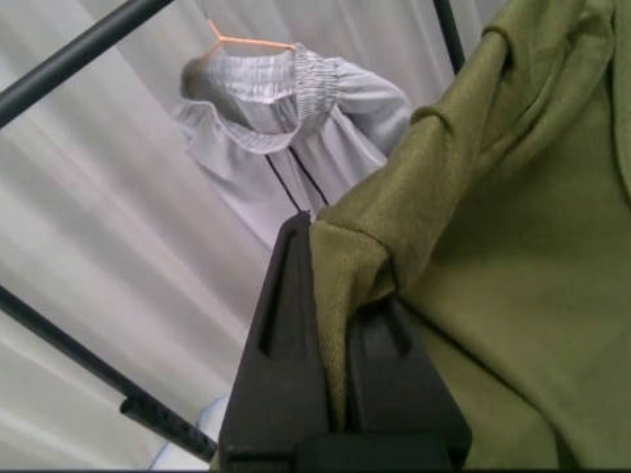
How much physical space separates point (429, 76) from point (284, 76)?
3.542 feet

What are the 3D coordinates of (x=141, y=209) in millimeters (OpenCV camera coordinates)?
(-476, -74, 1127)

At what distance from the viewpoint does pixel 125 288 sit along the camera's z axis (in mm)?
1168

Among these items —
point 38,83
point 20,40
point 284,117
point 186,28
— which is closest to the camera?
point 38,83

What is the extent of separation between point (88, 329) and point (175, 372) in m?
0.336

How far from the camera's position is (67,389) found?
117.7cm

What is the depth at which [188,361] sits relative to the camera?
1371 mm

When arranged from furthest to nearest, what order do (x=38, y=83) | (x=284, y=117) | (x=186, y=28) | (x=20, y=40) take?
(x=186, y=28)
(x=20, y=40)
(x=284, y=117)
(x=38, y=83)

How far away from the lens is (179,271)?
1.243 meters

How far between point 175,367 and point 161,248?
433 millimetres

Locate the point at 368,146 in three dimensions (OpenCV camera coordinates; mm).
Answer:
(64, -110, 527)

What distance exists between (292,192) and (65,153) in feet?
2.286

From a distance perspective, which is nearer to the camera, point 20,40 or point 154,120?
point 20,40

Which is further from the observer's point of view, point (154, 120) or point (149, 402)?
point (154, 120)

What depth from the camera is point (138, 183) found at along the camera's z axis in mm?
1105

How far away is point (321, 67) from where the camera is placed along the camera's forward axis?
484mm

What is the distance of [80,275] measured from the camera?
1.094m

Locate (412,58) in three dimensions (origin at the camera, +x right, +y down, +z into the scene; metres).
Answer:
(0.309, -0.575, 1.396)

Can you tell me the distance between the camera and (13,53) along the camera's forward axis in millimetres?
845

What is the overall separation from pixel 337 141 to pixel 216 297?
0.928 metres

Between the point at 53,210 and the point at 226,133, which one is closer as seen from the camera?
the point at 226,133

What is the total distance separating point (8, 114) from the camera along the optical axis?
408 millimetres

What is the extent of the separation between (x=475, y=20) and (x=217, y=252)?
44.55 inches
